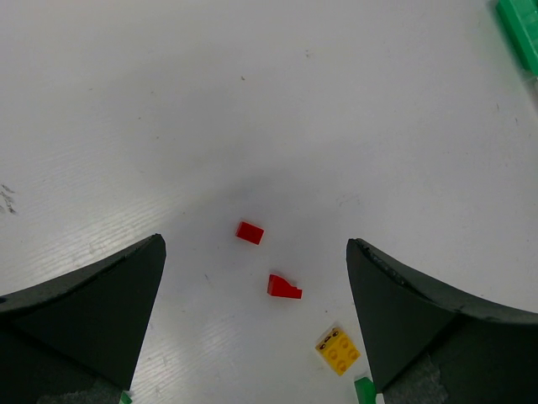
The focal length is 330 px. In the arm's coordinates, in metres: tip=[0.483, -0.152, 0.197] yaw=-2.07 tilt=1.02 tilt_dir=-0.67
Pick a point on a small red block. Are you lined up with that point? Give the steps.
Small red block: pixel (247, 231)
Spot straight below the gripper: (214, 241)
Gap right in the picture ≈ 0.032 m
Gap up in the picture ≈ 0.011 m
Picture right, in the arm's axes = (cos(yaw), sin(yaw)) = (cos(-2.07), sin(-2.07)) = (-0.479, -0.878)
Picture up, in the arm's axes = (-sin(yaw), cos(yaw)) = (0.878, -0.479)
Move = gap right · picture right + gap up · picture up = 0.032 · (-0.479, -0.878) + 0.011 · (0.878, -0.479) = (-0.006, -0.033) m
Goal = tip + move = (0.483, -0.152) + (-0.006, -0.033) = (0.477, -0.185) m
Length of the move = √((-0.006)² + (-0.033)²) = 0.034 m
Lined up (within 0.02 m)? 0.034 ≥ 0.02, so no
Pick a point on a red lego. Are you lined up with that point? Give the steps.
Red lego: pixel (279, 288)
Spot straight below the gripper: (214, 241)
Gap right in the picture ≈ 0.065 m
Gap up in the picture ≈ -0.046 m
Picture right, in the arm's axes = (cos(yaw), sin(yaw)) = (cos(-2.07), sin(-2.07)) = (-0.479, -0.878)
Picture up, in the arm's axes = (-sin(yaw), cos(yaw)) = (0.878, -0.479)
Move = gap right · picture right + gap up · picture up = 0.065 · (-0.479, -0.878) + (-0.046) · (0.878, -0.479) = (-0.072, -0.035) m
Goal = tip + move = (0.483, -0.152) + (-0.072, -0.035) = (0.411, -0.187) m
Length of the move = √((-0.072)² + (-0.035)²) = 0.080 m
Lined up (within 0.02 m)? 0.080 ≥ 0.02, so no
